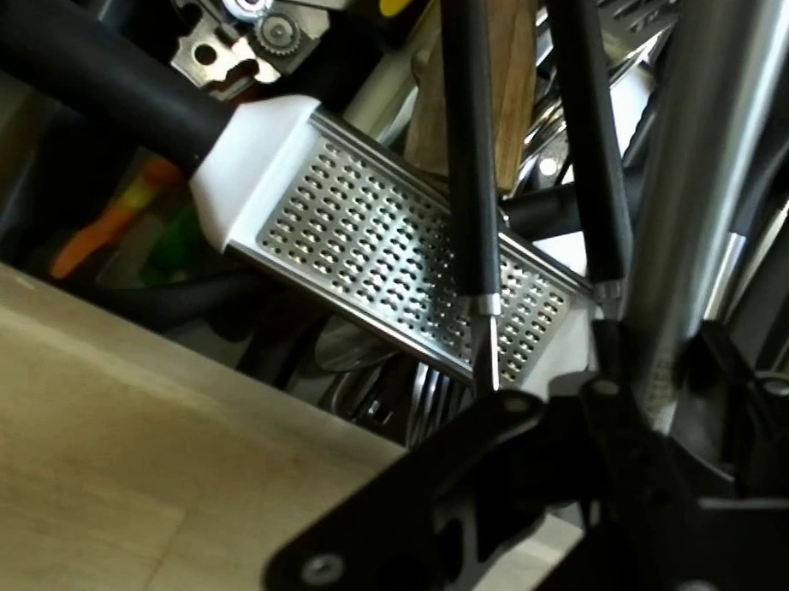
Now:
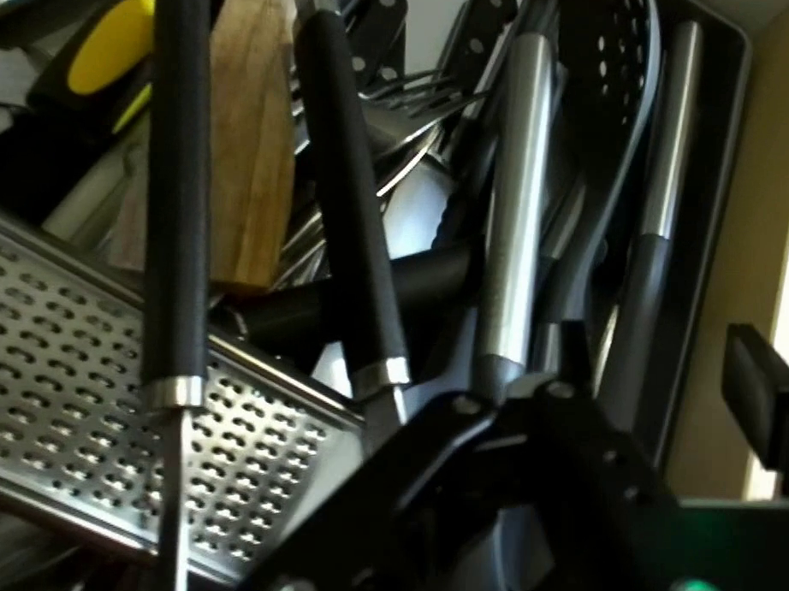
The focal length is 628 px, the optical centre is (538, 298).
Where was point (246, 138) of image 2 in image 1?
[502, 57]
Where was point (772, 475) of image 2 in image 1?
out of view
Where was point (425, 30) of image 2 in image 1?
out of view
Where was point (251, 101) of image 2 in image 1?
[507, 21]
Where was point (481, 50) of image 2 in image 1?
out of view
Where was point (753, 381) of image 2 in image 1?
on the gripper
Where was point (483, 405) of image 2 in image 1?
on the gripper
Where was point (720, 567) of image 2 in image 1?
on the gripper
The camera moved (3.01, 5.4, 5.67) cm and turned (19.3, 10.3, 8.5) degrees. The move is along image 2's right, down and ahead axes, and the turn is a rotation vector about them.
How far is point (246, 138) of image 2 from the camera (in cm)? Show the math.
Same point in image 1: (502, 57)
Lens distortion: small
With the camera's turn undone = (502, 57) rotated by (-19.3, -10.3, -8.5) degrees = (373, 291)
Disparity in y = 291 - 138 = 153 px
Pixels from centre = 291 - 298 = -7 px
Depth = (focal length × move down - pixels from centre × move ahead) / disparity = (628 × 5.4 - (-7) × 5.67) / 153 = (3391.2 - (-39.69)) / 153 = 3430.89 / 153 = 22.4 cm
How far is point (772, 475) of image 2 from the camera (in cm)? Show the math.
Same point in image 1: out of view, so can't triangulate
Depth ≈ 22.8 cm
